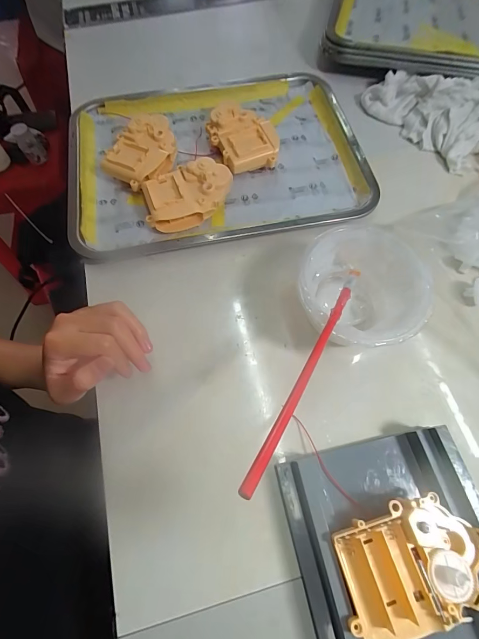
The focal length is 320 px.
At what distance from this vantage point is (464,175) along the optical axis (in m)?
0.400

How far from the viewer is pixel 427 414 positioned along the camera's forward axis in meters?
0.287

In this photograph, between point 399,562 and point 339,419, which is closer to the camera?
point 399,562

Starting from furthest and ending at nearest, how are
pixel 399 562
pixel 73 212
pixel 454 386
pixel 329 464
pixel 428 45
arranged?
pixel 428 45 → pixel 73 212 → pixel 454 386 → pixel 329 464 → pixel 399 562

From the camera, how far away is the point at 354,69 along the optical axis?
0.462m

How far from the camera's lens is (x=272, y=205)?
0.386 meters

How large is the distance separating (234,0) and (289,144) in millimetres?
365

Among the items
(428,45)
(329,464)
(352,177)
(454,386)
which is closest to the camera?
(329,464)

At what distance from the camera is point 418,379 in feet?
0.982

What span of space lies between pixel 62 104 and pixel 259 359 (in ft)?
3.341

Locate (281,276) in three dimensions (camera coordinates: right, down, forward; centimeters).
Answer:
(4.5, -4.6, 33.5)

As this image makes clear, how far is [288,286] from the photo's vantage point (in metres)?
0.331

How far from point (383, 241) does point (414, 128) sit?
0.235 metres

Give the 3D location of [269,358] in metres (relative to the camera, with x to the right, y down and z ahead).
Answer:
(0.030, 0.039, 0.316)

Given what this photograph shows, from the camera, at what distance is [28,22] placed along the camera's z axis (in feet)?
3.163

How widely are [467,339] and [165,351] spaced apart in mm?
303

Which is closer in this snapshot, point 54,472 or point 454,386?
point 454,386

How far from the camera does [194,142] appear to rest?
0.426 m

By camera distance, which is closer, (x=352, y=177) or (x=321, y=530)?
(x=321, y=530)

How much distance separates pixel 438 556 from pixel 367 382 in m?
0.135

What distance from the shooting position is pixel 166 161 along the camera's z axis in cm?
38.4

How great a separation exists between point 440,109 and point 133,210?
1.335 ft

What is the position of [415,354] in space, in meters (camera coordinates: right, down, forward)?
(0.169, 0.034, 0.305)
